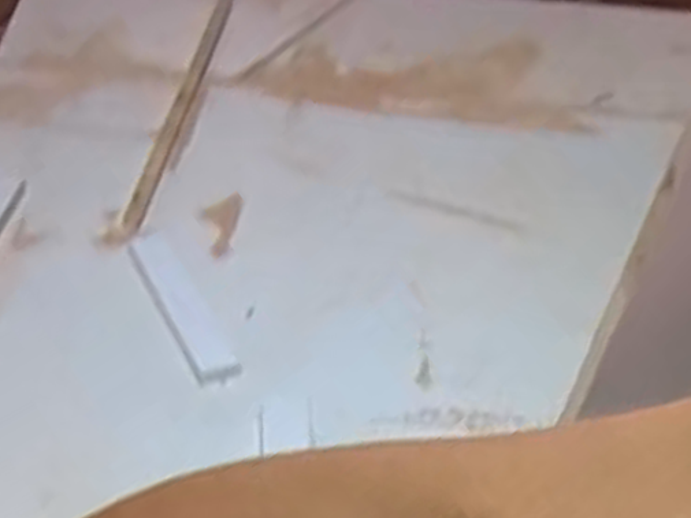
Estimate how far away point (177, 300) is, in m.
0.99
